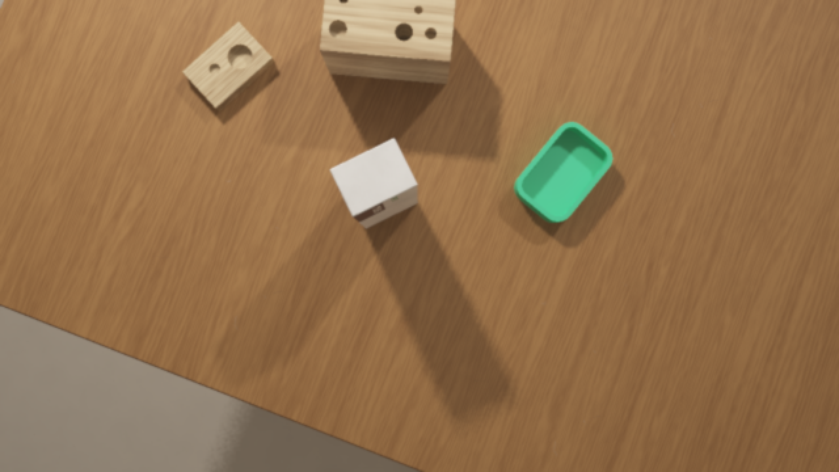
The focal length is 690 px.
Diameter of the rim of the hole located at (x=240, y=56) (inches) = 1.0
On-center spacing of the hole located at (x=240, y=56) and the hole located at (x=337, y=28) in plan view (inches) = 4.0
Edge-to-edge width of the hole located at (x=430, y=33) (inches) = 0.4
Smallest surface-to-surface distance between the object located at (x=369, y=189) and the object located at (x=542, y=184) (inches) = 3.7
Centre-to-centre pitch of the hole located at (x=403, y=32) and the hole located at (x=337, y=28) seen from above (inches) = 2.3
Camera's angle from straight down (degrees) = 3
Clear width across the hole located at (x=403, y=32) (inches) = 0.6
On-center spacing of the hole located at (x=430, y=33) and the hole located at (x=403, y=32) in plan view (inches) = 0.9
